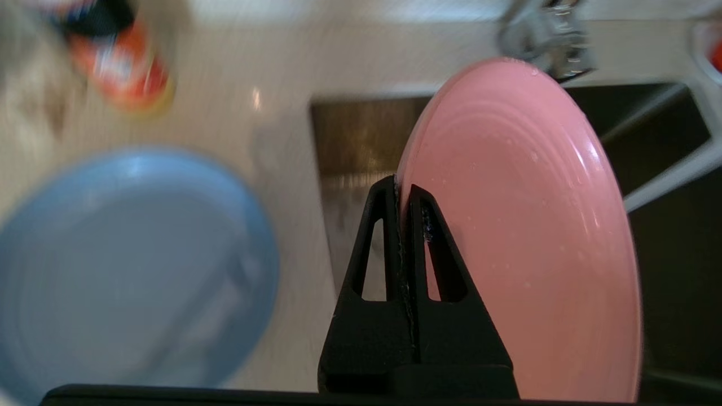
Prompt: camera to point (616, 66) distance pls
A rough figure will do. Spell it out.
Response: four hundred thirty-nine millimetres

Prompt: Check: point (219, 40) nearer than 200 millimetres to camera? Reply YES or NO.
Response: NO

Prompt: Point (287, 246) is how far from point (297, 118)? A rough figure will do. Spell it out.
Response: one hundred twenty millimetres

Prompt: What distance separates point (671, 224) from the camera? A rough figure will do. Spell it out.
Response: five hundred twenty-nine millimetres

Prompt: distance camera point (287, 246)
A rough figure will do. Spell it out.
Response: three hundred eight millimetres

